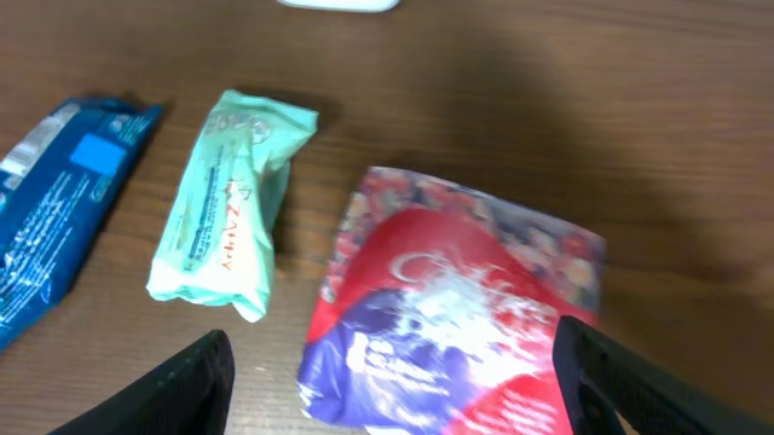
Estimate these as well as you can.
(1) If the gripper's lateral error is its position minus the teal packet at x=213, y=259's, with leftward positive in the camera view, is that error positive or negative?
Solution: negative
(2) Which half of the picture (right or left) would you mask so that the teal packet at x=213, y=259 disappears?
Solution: left
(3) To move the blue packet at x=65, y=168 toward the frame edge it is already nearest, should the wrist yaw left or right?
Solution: right
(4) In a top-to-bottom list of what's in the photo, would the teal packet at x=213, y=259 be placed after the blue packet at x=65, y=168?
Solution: yes
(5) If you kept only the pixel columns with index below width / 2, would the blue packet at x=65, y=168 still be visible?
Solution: yes
